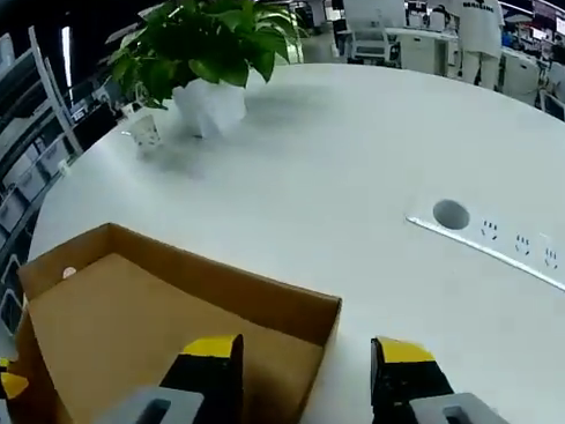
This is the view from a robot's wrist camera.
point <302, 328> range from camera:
0.15 m
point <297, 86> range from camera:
0.62 m
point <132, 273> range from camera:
0.23 m
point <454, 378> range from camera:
0.11 m
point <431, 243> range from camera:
0.19 m
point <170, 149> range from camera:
0.50 m
